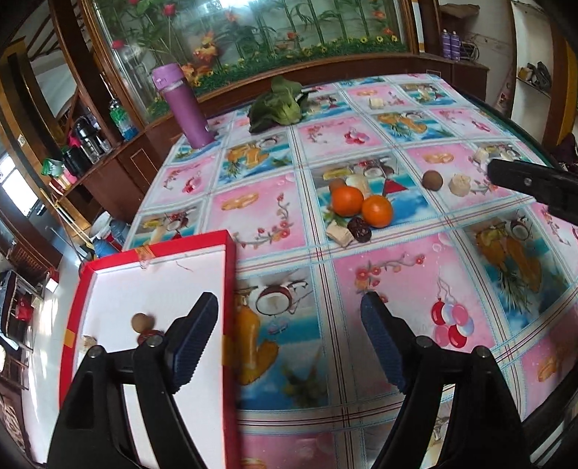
Determine whether the point at 320,277 is located at a distance greater than 470 mm from the camera.
(1) Yes (2) No
Answer:
(2)
How far into the scene is the point at 474,199, counting from the camera?
(1) 204 mm (2) 96 mm
Answer:
(1)
Along the viewing direction, how far away is the point at 284,282?
(1) 207 mm (2) 359 mm
Answer:
(1)
What depth would a depth sensor at the camera report for the point at 217,293?
(1) 33 mm (2) 212 mm (3) 61 mm (4) 113 mm
Answer:
(2)
Please give distance of the point at 217,293 from the point at 252,223.
(1) 278 mm (2) 163 mm (3) 475 mm (4) 95 mm
Answer:
(4)
How far apart, point to point, are the point at 284,282 and the point at 201,81?
(1) 2179 mm (2) 819 mm (3) 1336 mm
Answer:
(3)
whats closer to the camera the point at 201,81 or the point at 126,231
(1) the point at 126,231 (2) the point at 201,81
Answer:
(2)
what is distance of the point at 252,223 to the camera
(1) 268 mm (2) 747 mm (3) 447 mm (4) 160 mm
Answer:
(1)
